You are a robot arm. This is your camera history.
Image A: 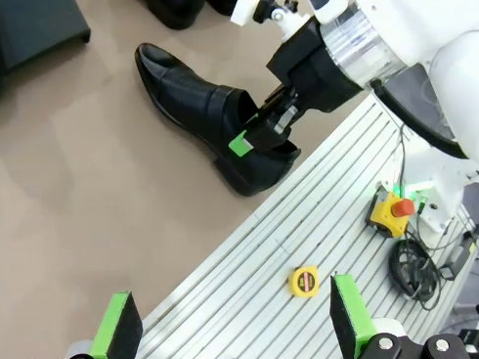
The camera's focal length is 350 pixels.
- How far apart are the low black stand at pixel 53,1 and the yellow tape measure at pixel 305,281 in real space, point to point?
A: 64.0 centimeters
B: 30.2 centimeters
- A
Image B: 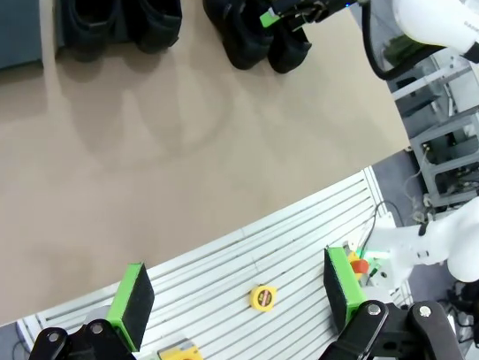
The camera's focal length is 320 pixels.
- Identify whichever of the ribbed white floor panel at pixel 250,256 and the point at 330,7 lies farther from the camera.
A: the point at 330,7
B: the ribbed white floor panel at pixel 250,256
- B
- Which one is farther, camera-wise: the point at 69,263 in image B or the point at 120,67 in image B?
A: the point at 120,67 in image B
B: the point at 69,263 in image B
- A
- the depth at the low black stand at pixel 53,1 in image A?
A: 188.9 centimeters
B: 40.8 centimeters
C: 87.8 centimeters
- B
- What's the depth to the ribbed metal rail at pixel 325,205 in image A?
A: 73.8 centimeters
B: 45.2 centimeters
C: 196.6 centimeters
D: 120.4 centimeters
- A
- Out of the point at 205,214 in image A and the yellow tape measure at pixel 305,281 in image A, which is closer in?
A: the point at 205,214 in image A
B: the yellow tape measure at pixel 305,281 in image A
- A
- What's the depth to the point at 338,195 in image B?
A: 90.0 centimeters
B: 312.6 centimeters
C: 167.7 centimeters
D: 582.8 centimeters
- A
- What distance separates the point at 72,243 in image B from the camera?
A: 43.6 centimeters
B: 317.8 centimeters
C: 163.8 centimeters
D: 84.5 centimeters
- A
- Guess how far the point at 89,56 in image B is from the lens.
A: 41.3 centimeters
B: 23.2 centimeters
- A
